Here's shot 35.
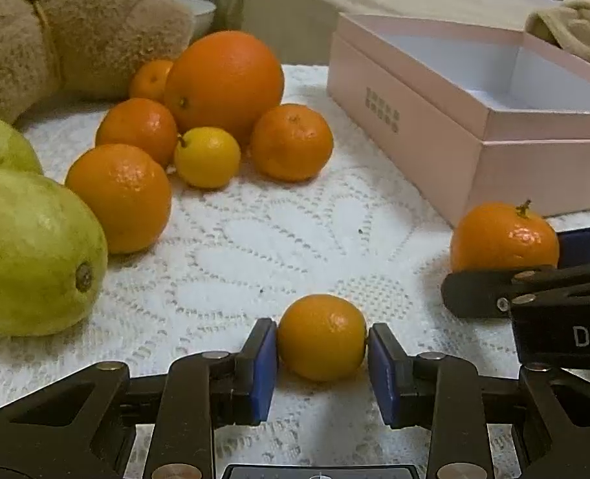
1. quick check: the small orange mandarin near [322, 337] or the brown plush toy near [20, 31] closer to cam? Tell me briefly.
The small orange mandarin.
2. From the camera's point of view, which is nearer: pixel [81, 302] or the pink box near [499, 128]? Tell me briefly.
Should be pixel [81, 302].
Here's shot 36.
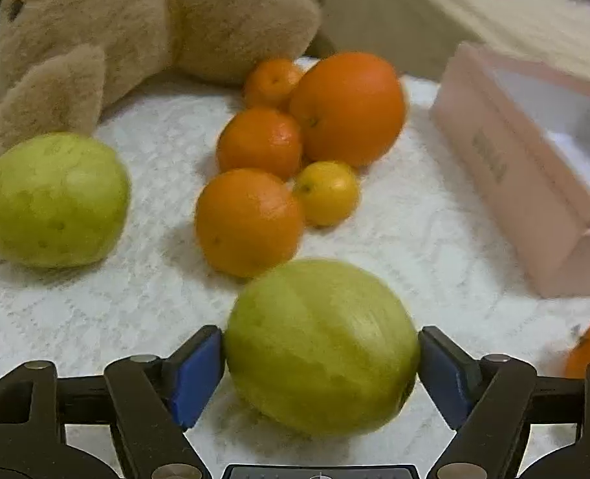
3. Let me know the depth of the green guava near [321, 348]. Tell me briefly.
Roughly 12.0 cm from the viewpoint.
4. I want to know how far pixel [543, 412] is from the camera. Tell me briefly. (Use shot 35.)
7.4 cm or so.
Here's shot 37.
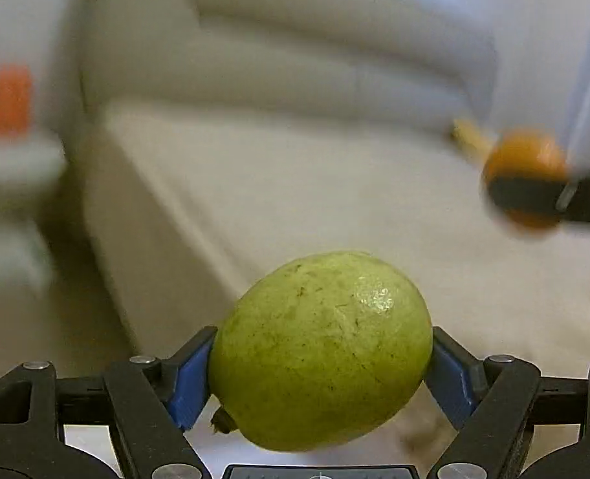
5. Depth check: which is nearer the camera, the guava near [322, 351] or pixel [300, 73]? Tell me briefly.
The guava near [322, 351], it seems.
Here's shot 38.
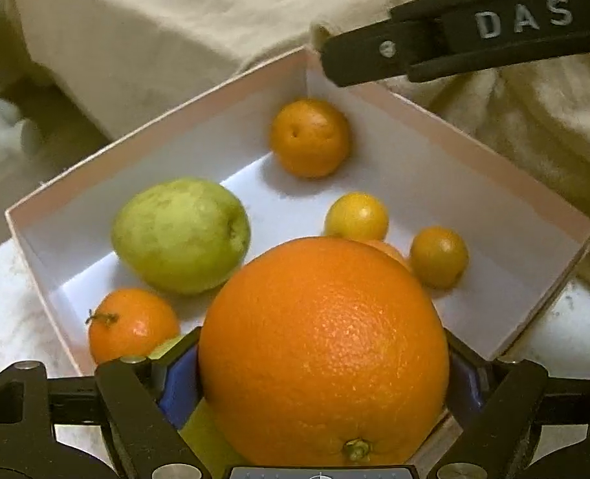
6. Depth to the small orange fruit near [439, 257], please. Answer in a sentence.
It's about 22.9 cm away.
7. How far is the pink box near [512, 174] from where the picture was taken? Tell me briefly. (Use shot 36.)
27.4 cm from the camera.
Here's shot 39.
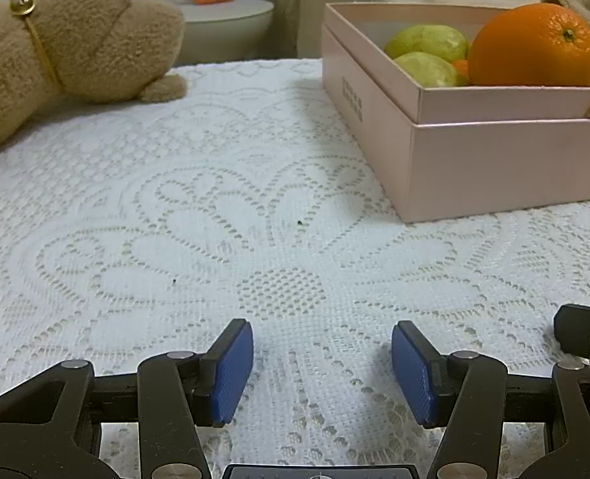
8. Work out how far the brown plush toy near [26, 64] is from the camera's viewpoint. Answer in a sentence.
The brown plush toy near [26, 64] sits about 27.6 cm away.
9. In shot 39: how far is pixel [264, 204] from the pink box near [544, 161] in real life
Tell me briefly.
Around 14.3 cm.
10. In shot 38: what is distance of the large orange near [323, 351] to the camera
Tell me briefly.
9.8 cm.
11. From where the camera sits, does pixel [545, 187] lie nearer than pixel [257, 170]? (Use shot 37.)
Yes.
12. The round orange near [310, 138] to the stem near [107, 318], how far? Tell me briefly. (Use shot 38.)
About 14.6 cm, straight-line.
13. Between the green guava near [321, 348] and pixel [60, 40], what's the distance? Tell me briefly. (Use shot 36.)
Estimated: 21.0 cm.
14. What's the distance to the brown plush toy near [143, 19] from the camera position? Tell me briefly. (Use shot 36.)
Somewhere near 24.2 cm.
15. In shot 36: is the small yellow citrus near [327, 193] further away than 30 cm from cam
No.
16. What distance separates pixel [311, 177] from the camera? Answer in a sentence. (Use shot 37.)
It's 107.5 cm away.
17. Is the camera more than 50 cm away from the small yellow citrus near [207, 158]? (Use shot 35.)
No.
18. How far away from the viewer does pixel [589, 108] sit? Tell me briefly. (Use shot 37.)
Maybe 240.8 cm.
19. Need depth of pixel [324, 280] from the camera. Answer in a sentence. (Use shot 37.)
Pixel [324, 280] sits about 12.1 cm away.
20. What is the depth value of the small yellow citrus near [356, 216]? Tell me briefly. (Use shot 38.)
About 24.2 cm.
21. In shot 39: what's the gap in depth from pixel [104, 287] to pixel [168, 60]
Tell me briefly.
14.9 cm more distance.
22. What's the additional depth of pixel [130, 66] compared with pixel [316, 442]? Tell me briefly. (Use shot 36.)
8.4 cm more distance.
